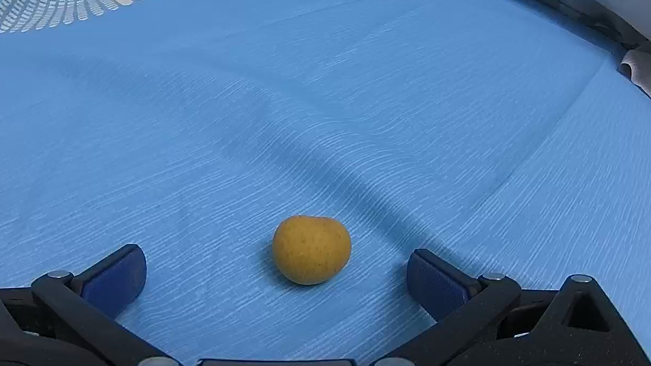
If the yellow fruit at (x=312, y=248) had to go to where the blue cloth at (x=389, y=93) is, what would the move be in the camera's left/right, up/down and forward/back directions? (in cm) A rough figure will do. Right by 5 cm; up by 7 cm; forward by 10 cm.
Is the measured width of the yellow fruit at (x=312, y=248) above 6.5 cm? No.
